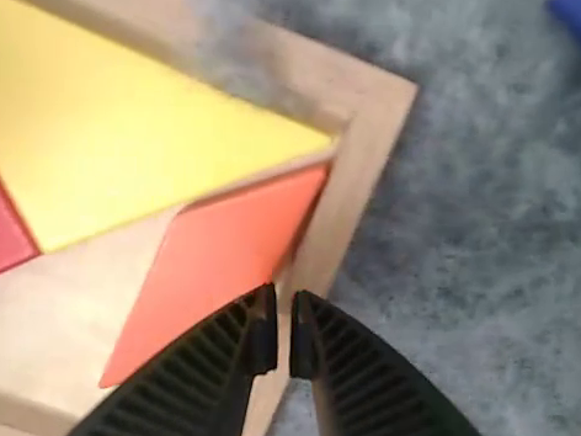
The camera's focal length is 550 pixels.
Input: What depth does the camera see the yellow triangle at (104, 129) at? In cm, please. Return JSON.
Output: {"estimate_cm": 11.5}
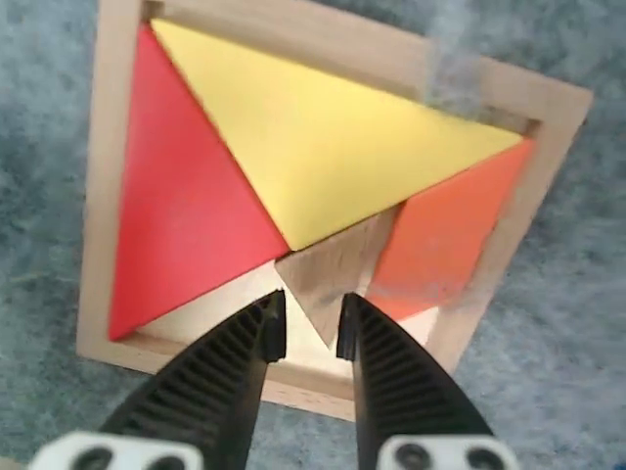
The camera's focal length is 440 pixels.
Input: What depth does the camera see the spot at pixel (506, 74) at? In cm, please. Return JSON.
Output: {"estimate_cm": 10.6}
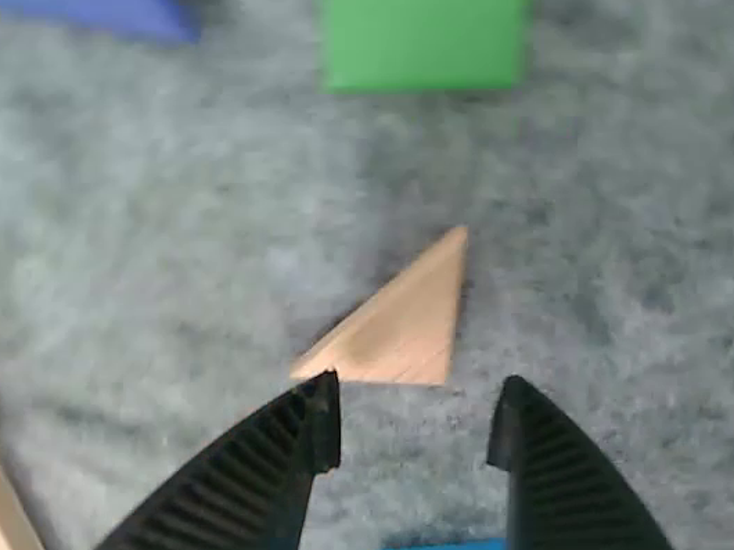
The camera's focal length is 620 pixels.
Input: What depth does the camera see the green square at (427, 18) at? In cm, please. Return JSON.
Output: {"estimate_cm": 10.8}
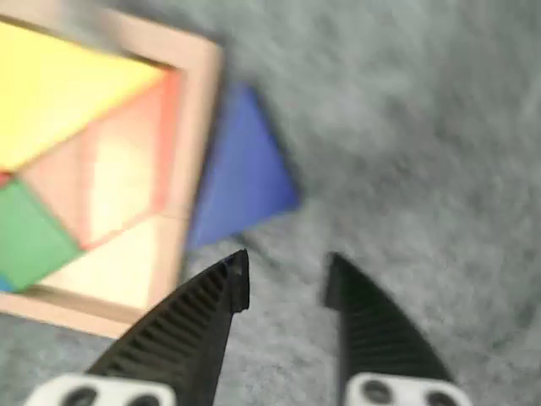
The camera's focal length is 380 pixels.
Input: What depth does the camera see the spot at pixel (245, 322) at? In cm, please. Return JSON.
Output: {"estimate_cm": 16.3}
